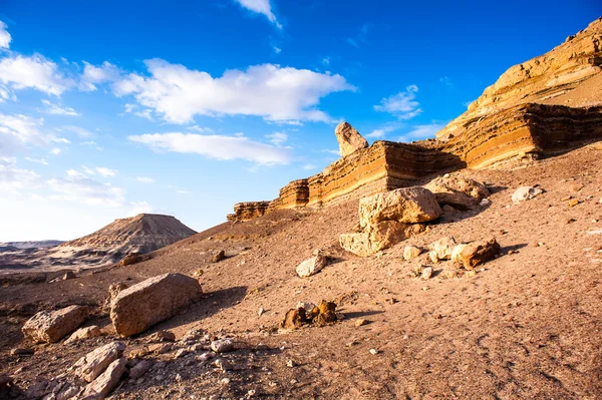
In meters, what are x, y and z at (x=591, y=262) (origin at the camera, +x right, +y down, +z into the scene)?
(5.02, 1.07, 5.12)

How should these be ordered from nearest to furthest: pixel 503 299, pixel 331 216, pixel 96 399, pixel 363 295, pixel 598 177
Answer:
pixel 96 399 < pixel 503 299 < pixel 363 295 < pixel 598 177 < pixel 331 216

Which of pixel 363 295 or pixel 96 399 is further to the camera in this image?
pixel 363 295

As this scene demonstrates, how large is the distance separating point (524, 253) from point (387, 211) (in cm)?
444

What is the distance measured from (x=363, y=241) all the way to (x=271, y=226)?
1631 cm

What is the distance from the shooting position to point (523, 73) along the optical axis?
3981cm

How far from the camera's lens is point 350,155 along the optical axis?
24.3m

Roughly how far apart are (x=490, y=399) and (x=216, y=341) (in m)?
3.92

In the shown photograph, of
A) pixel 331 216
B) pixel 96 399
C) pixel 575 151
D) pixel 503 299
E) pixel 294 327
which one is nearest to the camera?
pixel 96 399

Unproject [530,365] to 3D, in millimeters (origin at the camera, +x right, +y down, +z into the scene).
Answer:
(2546, 1838, 3291)

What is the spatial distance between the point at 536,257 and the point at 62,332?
47.6ft

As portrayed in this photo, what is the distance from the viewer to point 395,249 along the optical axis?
9.80 m

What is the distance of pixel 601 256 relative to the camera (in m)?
5.20

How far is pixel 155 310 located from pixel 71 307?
14.4 feet

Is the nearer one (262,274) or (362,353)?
(362,353)

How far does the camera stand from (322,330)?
19.1 feet

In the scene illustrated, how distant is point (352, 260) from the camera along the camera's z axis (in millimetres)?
10609

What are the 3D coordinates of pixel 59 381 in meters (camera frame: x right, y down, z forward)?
(-3.91, 2.94, 4.80)

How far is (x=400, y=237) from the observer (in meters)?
10.4

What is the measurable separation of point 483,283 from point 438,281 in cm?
105

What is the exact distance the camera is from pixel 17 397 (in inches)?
181

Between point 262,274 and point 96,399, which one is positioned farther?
point 262,274

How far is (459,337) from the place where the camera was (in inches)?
166
